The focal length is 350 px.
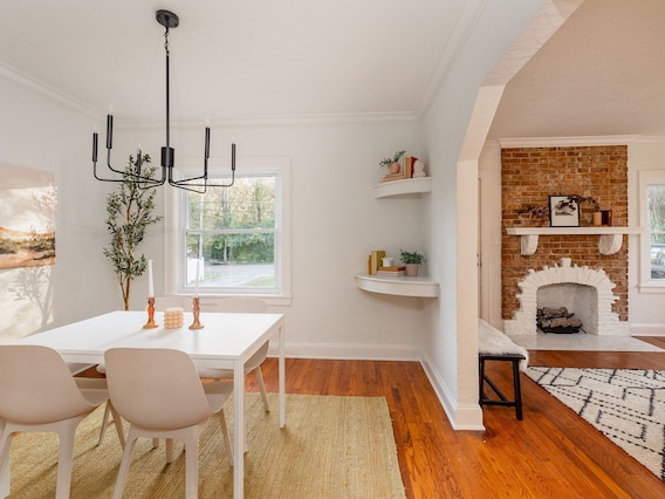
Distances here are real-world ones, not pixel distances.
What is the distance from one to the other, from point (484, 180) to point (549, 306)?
1927 millimetres

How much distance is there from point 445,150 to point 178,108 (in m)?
2.55

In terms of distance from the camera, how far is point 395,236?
3645 millimetres

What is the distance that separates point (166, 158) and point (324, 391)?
2086 millimetres

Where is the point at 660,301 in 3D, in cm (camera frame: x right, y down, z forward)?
(411, 65, 447)

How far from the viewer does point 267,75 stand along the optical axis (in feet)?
9.07

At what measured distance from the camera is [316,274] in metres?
3.71

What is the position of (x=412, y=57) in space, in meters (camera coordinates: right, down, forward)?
(0.57, -1.36, 2.52)

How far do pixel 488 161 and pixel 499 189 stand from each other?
38 centimetres

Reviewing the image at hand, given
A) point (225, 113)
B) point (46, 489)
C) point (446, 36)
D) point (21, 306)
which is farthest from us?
point (225, 113)

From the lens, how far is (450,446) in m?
2.13

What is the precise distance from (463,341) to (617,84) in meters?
2.52

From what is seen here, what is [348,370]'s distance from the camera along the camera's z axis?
3.35 m

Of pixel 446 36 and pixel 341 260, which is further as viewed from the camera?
pixel 341 260

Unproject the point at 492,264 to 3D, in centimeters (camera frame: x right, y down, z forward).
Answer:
(201, 18, 447)

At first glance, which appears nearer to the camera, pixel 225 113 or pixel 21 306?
pixel 21 306

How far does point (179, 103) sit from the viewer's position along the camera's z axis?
3.33m

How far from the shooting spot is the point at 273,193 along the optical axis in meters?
3.84

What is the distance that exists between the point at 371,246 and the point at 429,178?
0.92 meters

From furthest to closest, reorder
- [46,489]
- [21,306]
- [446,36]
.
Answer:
1. [21,306]
2. [446,36]
3. [46,489]

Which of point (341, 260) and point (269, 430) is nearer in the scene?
point (269, 430)

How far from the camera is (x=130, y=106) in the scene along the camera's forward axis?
3.36m

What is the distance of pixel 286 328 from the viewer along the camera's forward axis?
12.2 ft
